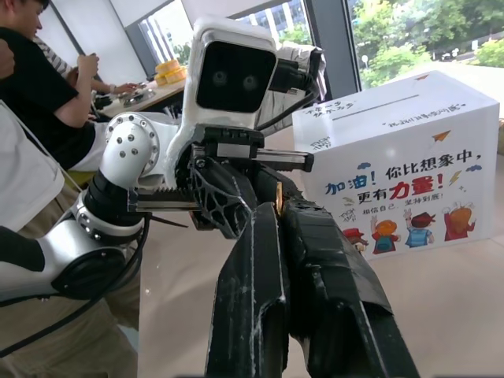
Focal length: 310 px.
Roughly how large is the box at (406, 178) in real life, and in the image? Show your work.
Physical size ≈ 17.9 cm
Endpoints: (388, 84), (421, 249)
Apparent size = sqrt((421 - 388)^2 + (249 - 84)^2) = 168 px
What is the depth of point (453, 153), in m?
0.26
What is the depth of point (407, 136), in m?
0.26
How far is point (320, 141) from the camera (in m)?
0.29
